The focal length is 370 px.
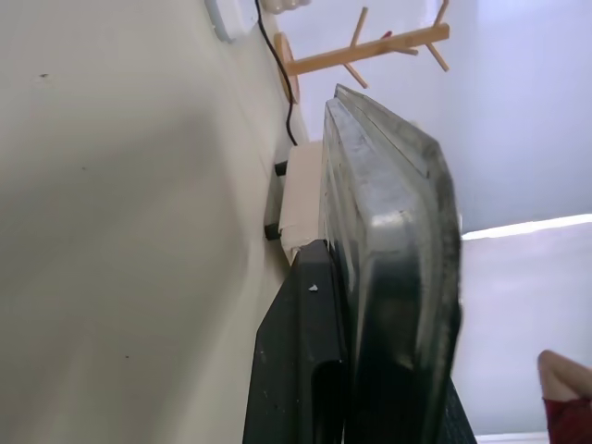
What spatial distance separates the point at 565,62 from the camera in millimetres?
820

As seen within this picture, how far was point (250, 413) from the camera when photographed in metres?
0.056

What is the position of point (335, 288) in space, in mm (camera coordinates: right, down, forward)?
(7, 13, 71)

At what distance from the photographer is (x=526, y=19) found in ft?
2.596

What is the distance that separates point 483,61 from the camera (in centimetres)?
82.3

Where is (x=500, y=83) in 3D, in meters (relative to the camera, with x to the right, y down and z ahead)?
(0.471, -0.323, 0.842)

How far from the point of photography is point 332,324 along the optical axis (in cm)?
6.3

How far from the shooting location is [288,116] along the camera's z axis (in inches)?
23.50

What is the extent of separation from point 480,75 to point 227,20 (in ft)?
2.345

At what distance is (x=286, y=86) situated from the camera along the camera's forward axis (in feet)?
2.050

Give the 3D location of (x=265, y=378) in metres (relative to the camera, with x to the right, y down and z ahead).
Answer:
(-0.005, 0.026, 0.060)

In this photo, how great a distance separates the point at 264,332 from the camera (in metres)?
0.066

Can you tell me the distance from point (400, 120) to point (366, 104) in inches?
0.64

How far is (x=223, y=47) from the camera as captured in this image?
13.72 inches
